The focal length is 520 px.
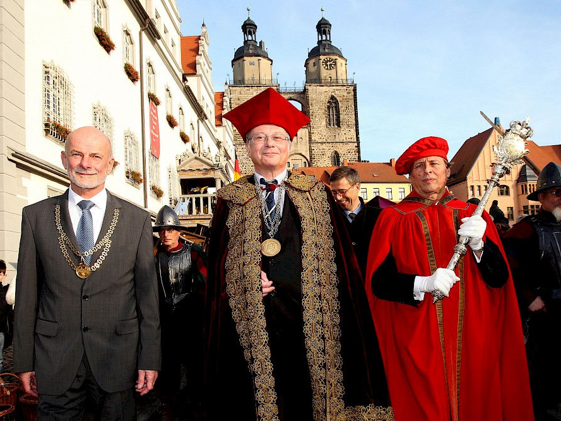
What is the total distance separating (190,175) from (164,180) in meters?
2.63

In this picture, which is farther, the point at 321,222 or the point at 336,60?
the point at 336,60

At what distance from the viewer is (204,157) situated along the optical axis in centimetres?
2542

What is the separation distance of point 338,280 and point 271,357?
2.14 feet

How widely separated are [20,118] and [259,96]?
869cm

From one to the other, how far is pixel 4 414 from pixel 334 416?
3.28 m

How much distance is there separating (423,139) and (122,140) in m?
14.9

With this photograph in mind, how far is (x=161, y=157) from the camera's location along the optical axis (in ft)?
74.3

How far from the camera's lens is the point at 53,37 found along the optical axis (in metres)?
12.3

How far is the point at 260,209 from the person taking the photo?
348cm

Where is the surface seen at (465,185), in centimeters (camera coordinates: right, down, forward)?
(1673, -223, 4692)

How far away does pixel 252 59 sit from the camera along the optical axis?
7144cm

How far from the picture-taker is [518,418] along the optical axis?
153 inches

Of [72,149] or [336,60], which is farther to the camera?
[336,60]

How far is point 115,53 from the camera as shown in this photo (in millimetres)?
17098

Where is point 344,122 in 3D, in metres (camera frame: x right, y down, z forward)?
(7.98, -10.97, 65.25)

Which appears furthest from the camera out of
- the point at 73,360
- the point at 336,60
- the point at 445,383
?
the point at 336,60

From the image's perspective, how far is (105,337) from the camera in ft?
10.5

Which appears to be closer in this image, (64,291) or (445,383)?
(64,291)

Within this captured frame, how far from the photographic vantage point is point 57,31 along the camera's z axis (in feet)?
41.2

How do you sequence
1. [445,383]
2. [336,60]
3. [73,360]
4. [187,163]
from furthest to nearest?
[336,60] → [187,163] → [445,383] → [73,360]

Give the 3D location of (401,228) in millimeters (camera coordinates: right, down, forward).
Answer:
(967, 141, 4152)

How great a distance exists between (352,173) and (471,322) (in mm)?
2472
